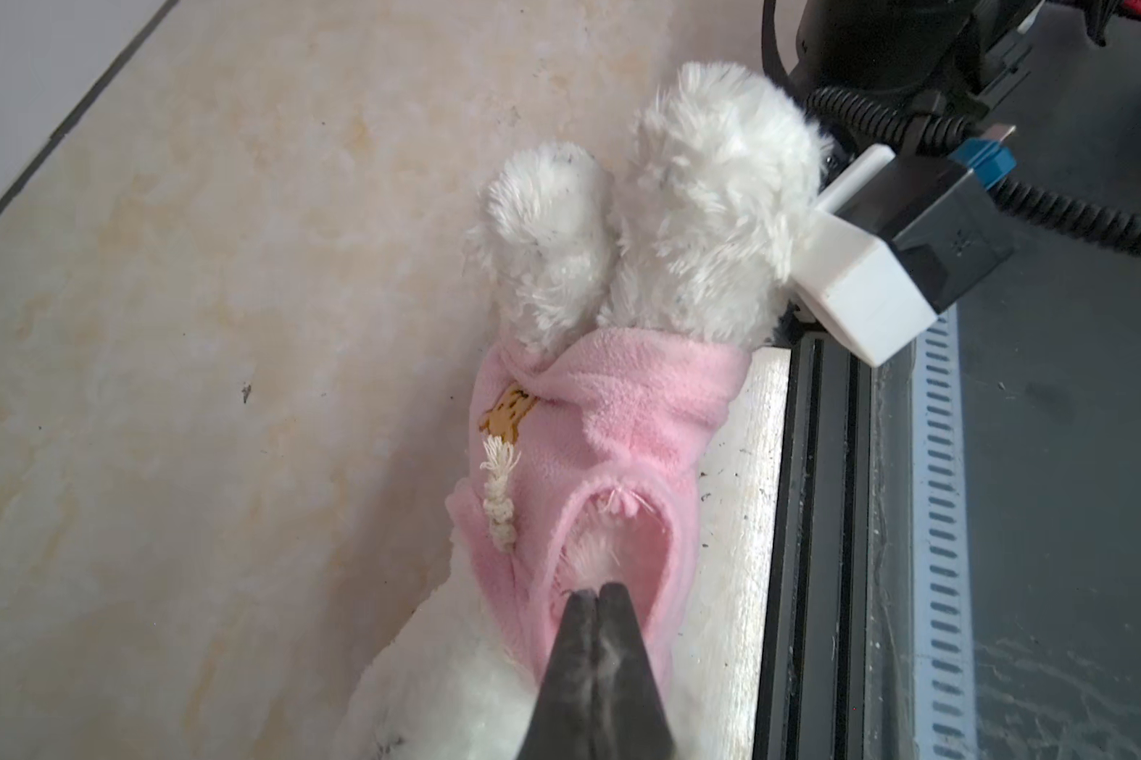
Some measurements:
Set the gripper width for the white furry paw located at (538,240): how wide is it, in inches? 1.8
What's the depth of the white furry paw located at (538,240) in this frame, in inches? 6.1
